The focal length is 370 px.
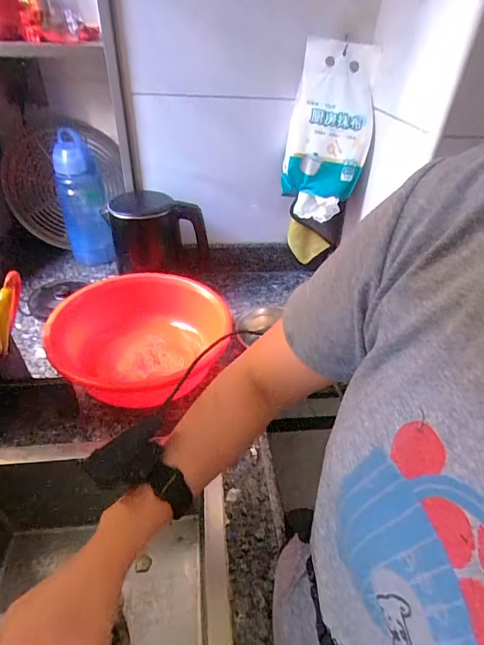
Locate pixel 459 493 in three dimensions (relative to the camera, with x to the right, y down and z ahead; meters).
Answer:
(0.097, 0.076, 0.165)

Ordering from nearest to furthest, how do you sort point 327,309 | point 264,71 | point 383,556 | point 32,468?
1. point 383,556
2. point 327,309
3. point 32,468
4. point 264,71

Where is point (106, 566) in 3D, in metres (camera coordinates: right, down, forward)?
(-0.107, 0.192, 0.293)

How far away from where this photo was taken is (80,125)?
0.89 m

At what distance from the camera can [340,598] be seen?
250 millimetres

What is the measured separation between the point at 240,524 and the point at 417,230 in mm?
437

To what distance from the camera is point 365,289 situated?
0.24 metres

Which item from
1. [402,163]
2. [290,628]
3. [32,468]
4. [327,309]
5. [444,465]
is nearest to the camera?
[444,465]

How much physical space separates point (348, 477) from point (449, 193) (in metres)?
0.17

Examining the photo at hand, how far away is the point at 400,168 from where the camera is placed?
0.76 metres

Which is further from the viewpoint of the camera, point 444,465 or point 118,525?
point 118,525

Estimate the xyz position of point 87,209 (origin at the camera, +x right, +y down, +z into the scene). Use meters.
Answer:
(-0.389, -0.285, 0.939)

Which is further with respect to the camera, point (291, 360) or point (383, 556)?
point (291, 360)

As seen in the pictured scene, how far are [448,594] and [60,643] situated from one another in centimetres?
26.4

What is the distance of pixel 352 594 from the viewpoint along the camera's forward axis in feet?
0.80

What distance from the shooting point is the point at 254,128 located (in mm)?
850

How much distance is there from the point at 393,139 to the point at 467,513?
2.417 feet

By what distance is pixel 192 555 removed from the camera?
638 mm

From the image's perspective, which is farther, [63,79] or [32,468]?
[63,79]

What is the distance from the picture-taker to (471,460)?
0.16 metres

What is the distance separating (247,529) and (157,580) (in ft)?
0.79

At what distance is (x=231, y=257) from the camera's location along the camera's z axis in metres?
0.94

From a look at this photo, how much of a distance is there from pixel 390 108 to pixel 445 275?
0.64 m
